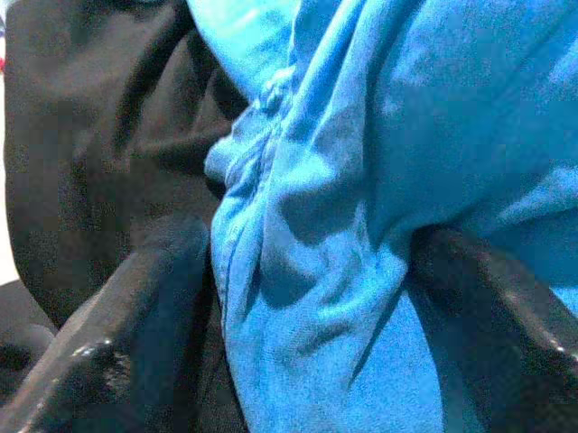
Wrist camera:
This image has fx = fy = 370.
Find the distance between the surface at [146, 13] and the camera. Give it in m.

0.167 m.

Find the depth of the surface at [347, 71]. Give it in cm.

7.8 cm.

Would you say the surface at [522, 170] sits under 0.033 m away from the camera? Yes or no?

No.

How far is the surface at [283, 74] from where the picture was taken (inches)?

4.1 in.

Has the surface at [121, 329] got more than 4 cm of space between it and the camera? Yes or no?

Yes.

